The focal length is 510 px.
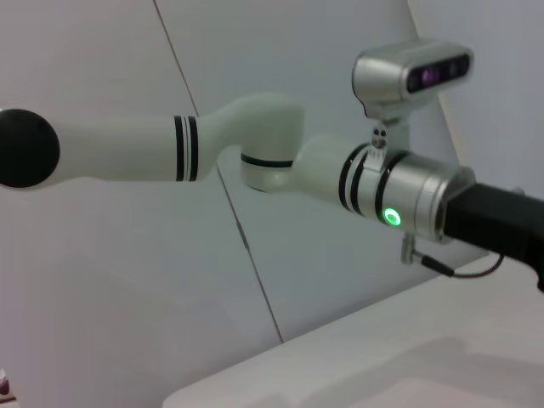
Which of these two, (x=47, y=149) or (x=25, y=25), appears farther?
(x=25, y=25)

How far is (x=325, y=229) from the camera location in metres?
0.84

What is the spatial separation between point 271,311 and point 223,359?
105mm

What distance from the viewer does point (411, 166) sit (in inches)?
17.00

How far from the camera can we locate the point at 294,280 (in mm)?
836

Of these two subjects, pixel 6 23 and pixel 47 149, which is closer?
pixel 47 149

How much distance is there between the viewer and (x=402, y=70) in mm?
386

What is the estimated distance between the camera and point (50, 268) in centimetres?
74.8

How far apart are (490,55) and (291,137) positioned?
1.262 feet

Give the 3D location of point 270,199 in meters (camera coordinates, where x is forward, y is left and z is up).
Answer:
(0.820, 0.011, 0.009)

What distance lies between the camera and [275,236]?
0.82 meters

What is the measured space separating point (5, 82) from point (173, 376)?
19.40 inches

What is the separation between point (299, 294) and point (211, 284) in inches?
5.73

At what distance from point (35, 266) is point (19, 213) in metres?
0.08

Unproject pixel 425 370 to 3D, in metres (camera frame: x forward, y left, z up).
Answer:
(0.583, -0.166, -0.186)

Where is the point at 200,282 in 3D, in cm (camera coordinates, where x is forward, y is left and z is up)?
(79.9, 12.0, -12.0)

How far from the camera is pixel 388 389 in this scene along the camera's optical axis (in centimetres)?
57.3

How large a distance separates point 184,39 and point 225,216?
273 mm

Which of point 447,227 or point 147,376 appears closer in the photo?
point 447,227

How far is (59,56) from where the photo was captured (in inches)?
29.12

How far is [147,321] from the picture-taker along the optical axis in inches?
30.83
